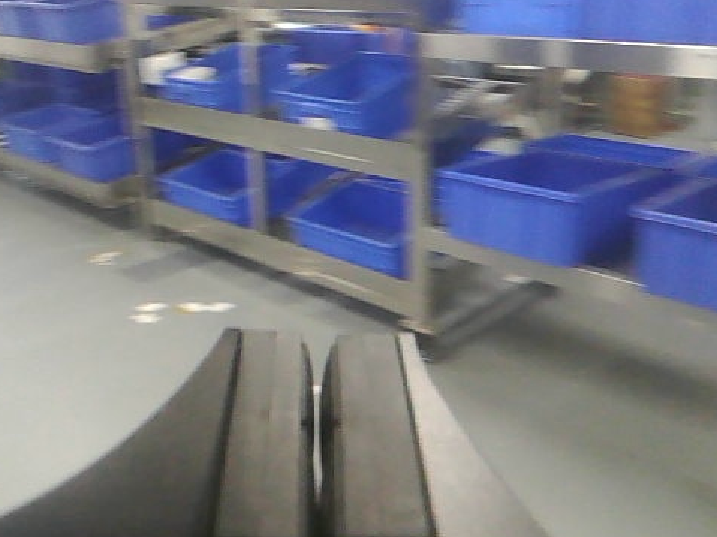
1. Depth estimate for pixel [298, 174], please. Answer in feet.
Roughly 8.1 ft.
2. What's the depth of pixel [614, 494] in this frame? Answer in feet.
Roughly 5.2 ft.
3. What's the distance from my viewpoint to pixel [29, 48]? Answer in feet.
Roughly 8.8 ft.
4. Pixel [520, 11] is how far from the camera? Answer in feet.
Roughly 5.4 ft.
